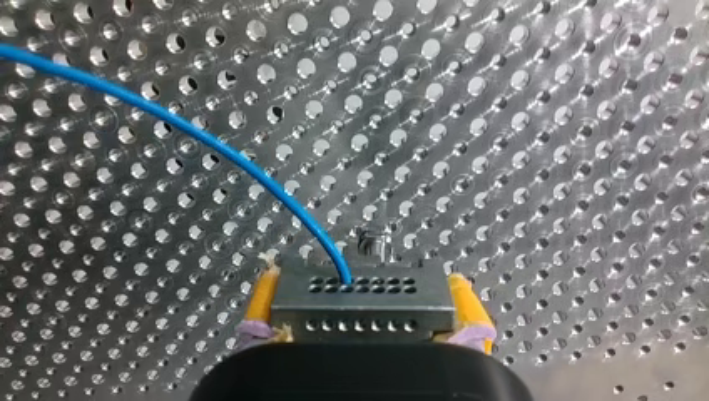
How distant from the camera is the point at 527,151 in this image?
25.6cm

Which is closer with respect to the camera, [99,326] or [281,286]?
[281,286]

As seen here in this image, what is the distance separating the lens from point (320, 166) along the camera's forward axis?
26.6cm

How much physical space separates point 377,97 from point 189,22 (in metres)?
0.10

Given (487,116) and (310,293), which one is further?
(487,116)

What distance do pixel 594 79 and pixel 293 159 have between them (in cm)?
15.2

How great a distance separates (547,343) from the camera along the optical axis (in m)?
0.31

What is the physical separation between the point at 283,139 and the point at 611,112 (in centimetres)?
16.2

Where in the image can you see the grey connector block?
[362,303]

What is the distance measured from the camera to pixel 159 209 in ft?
0.93

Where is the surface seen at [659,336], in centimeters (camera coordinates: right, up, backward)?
(18.1, -7.3, -30.1)

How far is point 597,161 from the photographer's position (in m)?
0.26

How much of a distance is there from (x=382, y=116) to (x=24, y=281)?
0.24 metres

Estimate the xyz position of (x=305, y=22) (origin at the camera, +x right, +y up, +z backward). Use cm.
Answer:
(-2.4, 9.0, -23.6)

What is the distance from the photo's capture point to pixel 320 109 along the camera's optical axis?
253 millimetres

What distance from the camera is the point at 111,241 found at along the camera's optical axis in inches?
11.56

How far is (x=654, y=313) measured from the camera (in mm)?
292

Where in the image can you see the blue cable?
[168, 117]

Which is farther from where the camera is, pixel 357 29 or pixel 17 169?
pixel 17 169
